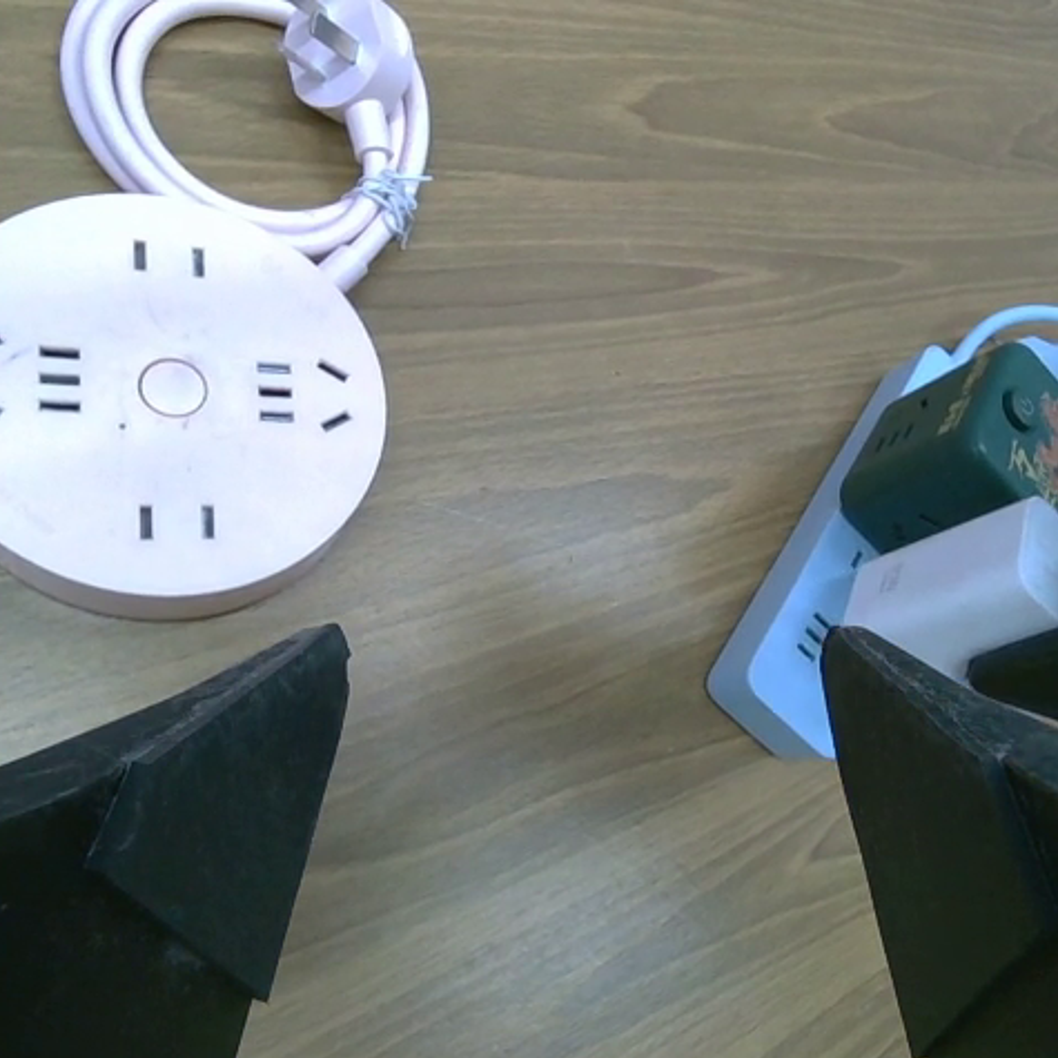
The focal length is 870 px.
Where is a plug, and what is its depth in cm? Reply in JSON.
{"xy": [970, 591], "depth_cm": 21.0}
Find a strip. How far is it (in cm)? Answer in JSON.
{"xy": [791, 647], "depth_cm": 27.2}
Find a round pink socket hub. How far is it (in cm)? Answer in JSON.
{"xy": [141, 397], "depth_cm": 19.9}
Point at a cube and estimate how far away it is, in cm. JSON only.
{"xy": [965, 437], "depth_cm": 25.1}
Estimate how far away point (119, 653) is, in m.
0.208
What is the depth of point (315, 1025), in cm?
20.9
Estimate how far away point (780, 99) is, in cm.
37.8
